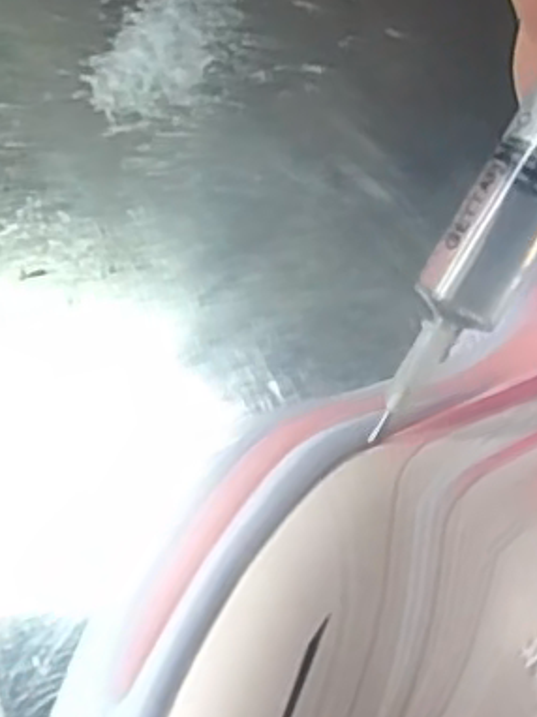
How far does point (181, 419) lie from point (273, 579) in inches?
7.22

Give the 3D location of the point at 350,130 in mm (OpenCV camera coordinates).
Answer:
(30, -81, 374)

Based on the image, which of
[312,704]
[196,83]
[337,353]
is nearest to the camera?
[312,704]

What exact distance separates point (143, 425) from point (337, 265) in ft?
0.274

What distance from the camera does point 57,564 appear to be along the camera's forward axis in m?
0.342

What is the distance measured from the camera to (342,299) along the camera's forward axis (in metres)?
0.356

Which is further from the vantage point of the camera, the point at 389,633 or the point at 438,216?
the point at 438,216

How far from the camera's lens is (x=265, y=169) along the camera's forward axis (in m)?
0.375

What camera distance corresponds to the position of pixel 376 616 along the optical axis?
0.550ft

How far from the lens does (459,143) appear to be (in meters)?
0.360

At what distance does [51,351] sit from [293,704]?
0.227 metres

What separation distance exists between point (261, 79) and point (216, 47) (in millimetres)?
21

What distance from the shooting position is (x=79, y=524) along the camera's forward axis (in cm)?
34.4

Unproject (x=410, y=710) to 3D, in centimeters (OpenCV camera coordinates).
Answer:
(2.2, 5.5, 16.3)

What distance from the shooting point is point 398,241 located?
358mm

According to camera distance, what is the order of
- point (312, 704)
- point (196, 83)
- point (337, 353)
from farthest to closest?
point (196, 83) > point (337, 353) > point (312, 704)

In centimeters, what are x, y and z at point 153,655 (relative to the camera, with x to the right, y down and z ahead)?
(-1.7, 4.4, 16.1)

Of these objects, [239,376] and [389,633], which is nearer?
[389,633]

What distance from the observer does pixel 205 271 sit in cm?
36.5

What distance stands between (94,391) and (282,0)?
16.0 centimetres

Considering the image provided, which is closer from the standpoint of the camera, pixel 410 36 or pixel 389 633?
pixel 389 633

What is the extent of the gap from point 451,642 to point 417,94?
0.245m

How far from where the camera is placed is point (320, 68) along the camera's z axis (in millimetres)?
382
